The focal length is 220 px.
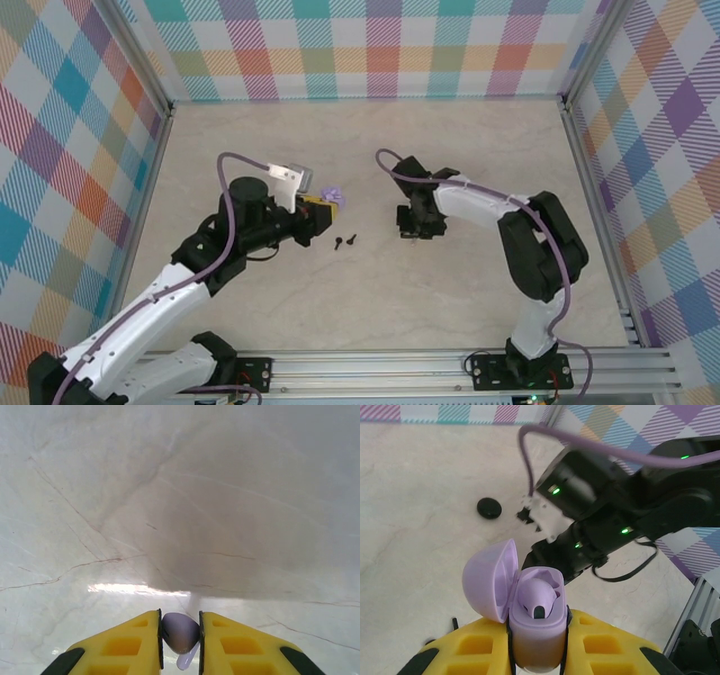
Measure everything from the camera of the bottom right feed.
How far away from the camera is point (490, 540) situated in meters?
0.409

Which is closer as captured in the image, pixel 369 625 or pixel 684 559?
pixel 369 625

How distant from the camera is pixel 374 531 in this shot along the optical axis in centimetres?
32.9

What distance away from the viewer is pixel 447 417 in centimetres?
57.5

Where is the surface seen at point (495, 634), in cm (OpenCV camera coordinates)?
(-1.2, 2.9, 6.7)

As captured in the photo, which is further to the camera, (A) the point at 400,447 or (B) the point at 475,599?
(A) the point at 400,447

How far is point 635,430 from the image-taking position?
664mm

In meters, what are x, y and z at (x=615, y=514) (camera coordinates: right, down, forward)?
(0.081, -0.027, 0.226)

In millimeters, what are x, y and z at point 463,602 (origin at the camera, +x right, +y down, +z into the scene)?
(-108, 92, 325)

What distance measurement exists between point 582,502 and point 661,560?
0.506 m

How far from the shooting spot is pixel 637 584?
20.30 inches

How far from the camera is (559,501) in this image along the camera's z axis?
0.225 m

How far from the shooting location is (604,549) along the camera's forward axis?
253mm

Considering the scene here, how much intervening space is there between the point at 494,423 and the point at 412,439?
0.958ft

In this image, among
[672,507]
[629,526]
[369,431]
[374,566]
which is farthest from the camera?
[369,431]

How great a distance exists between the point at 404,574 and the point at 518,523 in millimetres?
230

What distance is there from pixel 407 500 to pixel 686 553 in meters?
0.753

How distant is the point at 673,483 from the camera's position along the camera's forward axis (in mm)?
179

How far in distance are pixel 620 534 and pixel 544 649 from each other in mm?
190

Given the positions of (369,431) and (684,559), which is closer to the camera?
(369,431)

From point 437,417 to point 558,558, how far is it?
51.4 centimetres

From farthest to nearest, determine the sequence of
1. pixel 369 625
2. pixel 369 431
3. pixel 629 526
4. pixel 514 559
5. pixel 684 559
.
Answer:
pixel 684 559 → pixel 369 431 → pixel 369 625 → pixel 629 526 → pixel 514 559

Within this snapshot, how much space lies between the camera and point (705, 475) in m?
0.167
